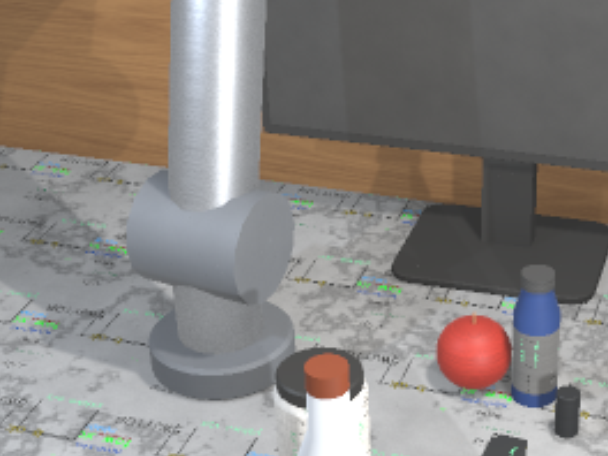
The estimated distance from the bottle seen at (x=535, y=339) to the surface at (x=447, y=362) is 0.09 m.
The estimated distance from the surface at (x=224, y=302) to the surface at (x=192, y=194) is 0.11 m.
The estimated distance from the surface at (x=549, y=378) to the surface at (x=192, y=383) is 0.33 m.
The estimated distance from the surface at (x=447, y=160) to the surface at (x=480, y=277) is 0.19 m.
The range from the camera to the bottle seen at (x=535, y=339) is 1.25 m.
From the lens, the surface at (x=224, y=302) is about 1.30 m away.
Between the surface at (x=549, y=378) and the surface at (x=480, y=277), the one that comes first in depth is the surface at (x=549, y=378).
